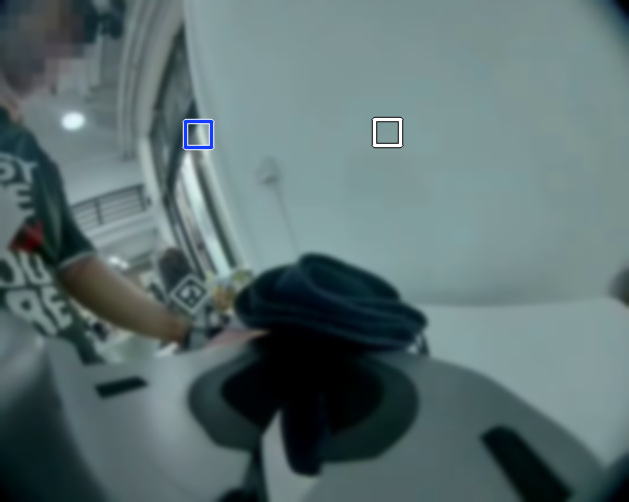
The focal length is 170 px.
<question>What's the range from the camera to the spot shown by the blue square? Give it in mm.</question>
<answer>It's roughly 1427 mm from the lens.</answer>
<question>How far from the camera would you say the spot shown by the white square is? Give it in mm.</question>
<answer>Somewhere near 344 mm.</answer>
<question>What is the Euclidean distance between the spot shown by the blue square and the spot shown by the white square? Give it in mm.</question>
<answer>2039 mm or so.</answer>
